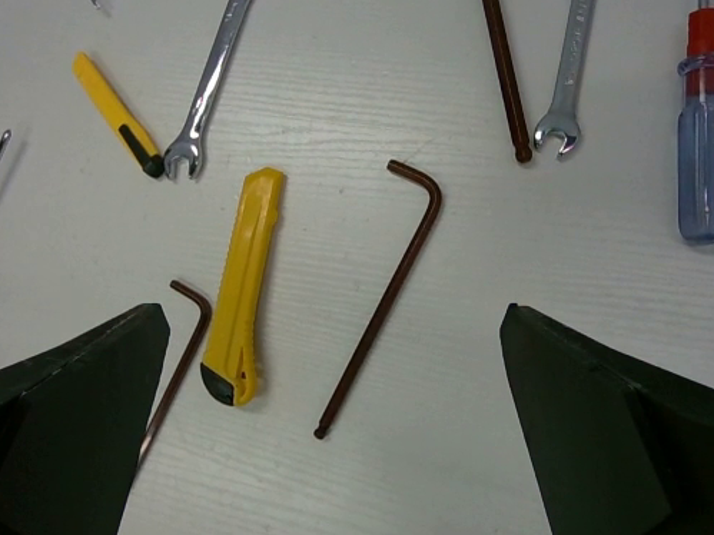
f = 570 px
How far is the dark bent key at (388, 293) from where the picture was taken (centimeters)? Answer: Approx. 28.2 cm.
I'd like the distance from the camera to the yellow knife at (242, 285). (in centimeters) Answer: Approx. 29.5 cm.
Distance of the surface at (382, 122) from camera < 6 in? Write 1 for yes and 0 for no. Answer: 0
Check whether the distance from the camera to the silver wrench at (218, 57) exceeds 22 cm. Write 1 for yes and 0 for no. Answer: 1
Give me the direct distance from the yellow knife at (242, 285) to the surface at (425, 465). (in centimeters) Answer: Approx. 12.7 cm.
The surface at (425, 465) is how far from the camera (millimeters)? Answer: Approx. 276 mm.
